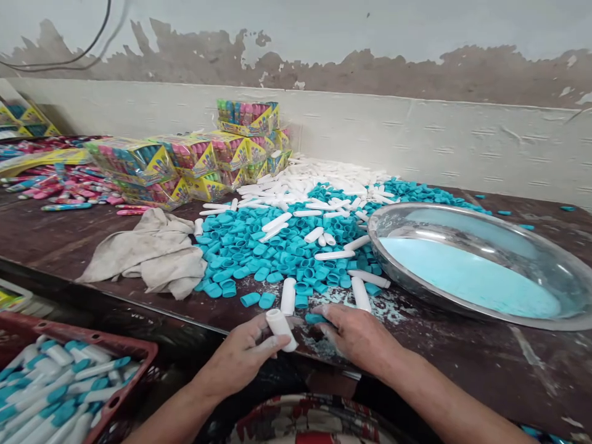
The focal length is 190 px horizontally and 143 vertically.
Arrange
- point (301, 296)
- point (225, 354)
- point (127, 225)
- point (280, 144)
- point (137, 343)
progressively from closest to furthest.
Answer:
point (225, 354) → point (301, 296) → point (137, 343) → point (127, 225) → point (280, 144)

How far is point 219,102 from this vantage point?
60.6 cm

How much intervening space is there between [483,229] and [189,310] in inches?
26.30

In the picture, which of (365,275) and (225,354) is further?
(365,275)

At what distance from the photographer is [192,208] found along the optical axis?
59.7cm

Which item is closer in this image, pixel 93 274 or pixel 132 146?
pixel 93 274

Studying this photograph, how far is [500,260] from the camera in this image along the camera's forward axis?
42.2 centimetres

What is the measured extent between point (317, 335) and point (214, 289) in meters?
0.201

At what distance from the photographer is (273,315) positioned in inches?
9.70

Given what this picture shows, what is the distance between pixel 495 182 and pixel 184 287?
122.9 centimetres

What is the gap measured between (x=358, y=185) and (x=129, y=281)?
2.448 feet

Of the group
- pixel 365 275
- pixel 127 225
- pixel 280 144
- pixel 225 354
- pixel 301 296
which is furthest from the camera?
pixel 280 144

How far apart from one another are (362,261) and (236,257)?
276mm

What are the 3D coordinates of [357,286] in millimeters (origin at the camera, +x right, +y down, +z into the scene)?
(120, 165, 372)

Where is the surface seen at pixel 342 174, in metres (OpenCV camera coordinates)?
(0.193, -0.259, 0.799)

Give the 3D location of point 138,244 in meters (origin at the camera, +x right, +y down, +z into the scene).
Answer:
(-0.312, 0.058, 0.382)

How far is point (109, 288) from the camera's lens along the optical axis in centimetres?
35.6

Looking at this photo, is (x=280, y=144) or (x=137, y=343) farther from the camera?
(x=280, y=144)

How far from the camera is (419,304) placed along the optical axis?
1.171 ft

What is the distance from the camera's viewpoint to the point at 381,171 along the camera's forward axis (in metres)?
0.913

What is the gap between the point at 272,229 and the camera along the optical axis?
0.441m

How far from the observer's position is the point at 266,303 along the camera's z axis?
33.4cm

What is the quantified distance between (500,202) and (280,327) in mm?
1072
